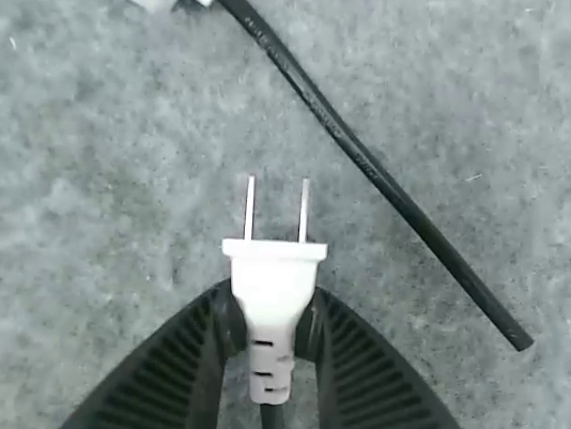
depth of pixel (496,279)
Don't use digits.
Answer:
six inches
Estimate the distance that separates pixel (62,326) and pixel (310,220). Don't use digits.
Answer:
three inches
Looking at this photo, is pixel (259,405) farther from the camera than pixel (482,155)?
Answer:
no
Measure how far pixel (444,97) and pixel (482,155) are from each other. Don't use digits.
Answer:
one inch
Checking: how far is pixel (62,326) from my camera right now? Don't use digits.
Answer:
five inches
